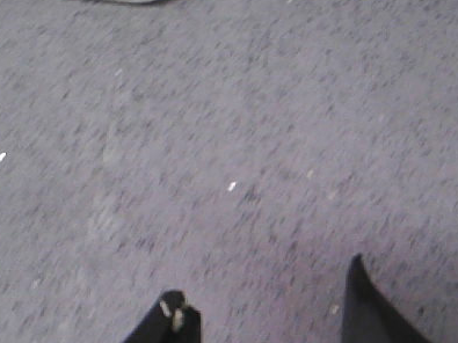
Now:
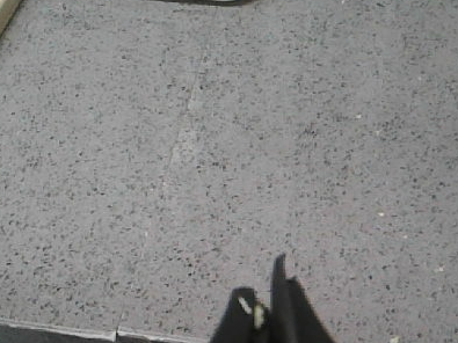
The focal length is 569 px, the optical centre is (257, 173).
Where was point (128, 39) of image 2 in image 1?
[21, 58]
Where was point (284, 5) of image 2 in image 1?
[219, 4]
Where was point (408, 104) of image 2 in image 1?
[368, 155]
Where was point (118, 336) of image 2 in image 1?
out of view
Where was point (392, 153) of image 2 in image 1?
[348, 224]
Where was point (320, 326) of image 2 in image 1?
on the gripper
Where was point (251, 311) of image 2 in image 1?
on the gripper
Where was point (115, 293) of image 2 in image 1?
out of view
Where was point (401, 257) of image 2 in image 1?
out of view
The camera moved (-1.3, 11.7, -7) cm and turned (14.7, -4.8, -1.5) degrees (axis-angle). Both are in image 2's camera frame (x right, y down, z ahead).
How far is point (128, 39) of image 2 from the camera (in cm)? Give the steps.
Match in image 1: (21, 58)
Lens distortion: small
Without the rotation = (21, 58) rotated by (-14.7, 4.8, 1.5) degrees = (80, 202)
Disparity in y = 202 − 39 = 163 px
Pixels from centre = 202 − 173 = 29 px
Depth = (focal length × move down − pixels from centre × move ahead) ÷ disparity = (569 × 11.7 − 29 × (-7)) ÷ 163 = (6657.3 − (-203)) ÷ 163 = 6860.3 ÷ 163 = 42.1 cm
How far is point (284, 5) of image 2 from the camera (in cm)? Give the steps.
Match in image 1: (219, 4)
Lens distortion: small
Without the rotation = (219, 4) rotated by (-14.7, 4.8, 1.5) degrees = (270, 155)
Disparity in y = 155 − 5 = 150 px
Pixels from centre = 155 − 173 = -18 px
Depth = (focal length × move down − pixels from centre × move ahead) ÷ disparity = (569 × 11.7 − (-18) × (-7)) ÷ 150 = (6657.3 − 126) ÷ 150 = 6531.3 ÷ 150 = 43.5 cm
